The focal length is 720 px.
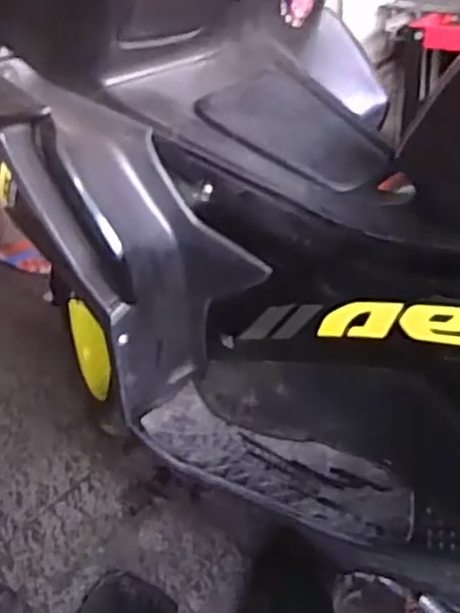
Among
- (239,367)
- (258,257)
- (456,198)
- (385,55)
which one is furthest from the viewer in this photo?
(385,55)

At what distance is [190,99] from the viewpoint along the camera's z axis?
0.836 meters

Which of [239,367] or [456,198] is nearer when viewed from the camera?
[456,198]

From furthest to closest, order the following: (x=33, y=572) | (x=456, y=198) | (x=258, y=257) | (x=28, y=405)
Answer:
1. (x=28, y=405)
2. (x=33, y=572)
3. (x=258, y=257)
4. (x=456, y=198)

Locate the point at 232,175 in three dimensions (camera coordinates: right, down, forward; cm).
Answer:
(0.2, -13.6, 75.9)

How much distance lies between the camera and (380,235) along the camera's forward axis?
2.228ft

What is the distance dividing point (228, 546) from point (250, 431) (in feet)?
0.862

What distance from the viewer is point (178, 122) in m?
0.780

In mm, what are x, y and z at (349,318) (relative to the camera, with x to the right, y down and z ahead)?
(114, 12, 698)

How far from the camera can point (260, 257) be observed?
2.543ft

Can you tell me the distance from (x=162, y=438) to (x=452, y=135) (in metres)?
0.504

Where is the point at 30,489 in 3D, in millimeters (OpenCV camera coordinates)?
(-333, 305, 1181)

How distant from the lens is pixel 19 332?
5.176 feet

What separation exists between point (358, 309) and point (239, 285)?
6.60 inches

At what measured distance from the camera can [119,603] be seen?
98.7cm

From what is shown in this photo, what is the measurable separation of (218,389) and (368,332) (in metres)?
0.316

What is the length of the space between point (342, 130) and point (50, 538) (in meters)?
0.741

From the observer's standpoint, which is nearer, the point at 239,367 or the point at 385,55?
the point at 239,367

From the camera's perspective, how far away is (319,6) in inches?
38.87

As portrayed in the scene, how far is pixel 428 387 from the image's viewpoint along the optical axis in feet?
2.263

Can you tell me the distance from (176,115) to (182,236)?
0.428 ft

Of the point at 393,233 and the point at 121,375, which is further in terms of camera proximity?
the point at 121,375

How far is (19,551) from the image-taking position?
42.41 inches
